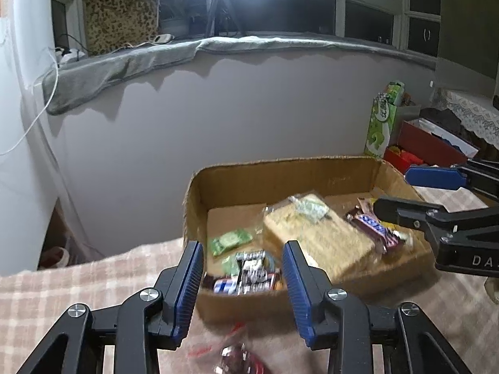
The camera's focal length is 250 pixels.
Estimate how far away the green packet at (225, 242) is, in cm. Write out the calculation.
Actual span ≈ 5.0 cm
Opposite edges: (209, 250), (248, 232)
Span in the image = √((248 − 209)² + (250 − 232)²) = 43 px
Distance from the camera = focal length × actual span ÷ span in the image = 250 × 5.0 ÷ 43 = 29.1 cm
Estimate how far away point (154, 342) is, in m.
0.064
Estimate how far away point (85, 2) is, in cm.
77.5
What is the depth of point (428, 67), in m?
0.849
